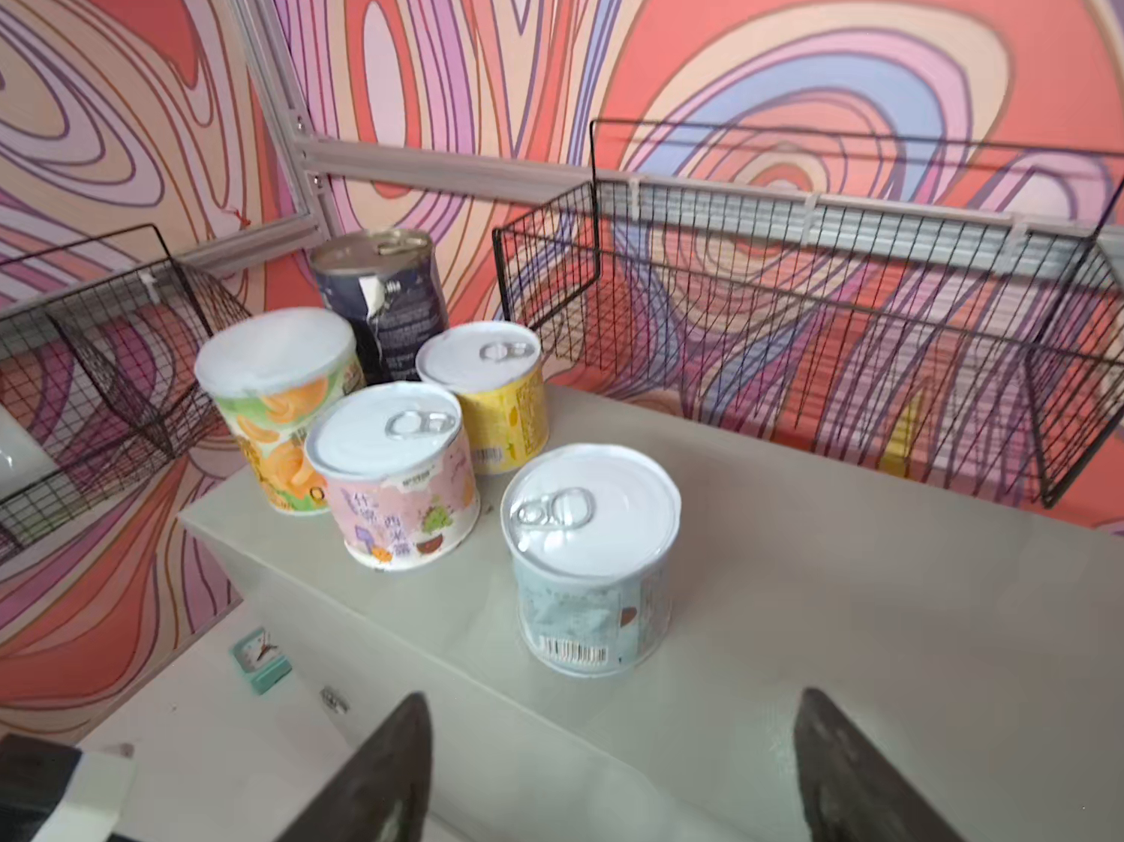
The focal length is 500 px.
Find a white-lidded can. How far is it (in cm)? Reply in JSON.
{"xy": [591, 499], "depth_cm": 21.4}
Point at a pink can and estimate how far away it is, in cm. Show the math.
Pixel: (386, 446)
Edge pixels: (367, 389), (433, 559)
Size in pixels = √((433 - 367)² + (559 - 389)²) = 182 px
True size ≈ 9.4 cm
Depth = focal length · true size / size in pixels = 500 · 9.4 / 182 = 25.8 cm
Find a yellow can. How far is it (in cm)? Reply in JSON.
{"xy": [481, 359], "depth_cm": 30.6}
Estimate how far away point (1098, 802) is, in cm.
17.9
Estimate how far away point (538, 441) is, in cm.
32.8
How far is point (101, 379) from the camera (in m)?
0.52
